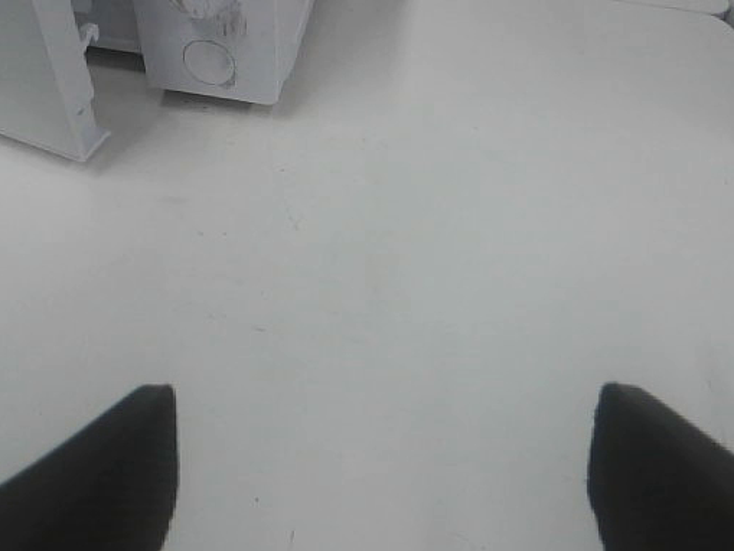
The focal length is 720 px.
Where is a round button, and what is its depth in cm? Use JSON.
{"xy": [209, 64], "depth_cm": 49.5}
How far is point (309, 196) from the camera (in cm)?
48.3
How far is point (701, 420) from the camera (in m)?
0.405
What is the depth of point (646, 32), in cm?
65.8
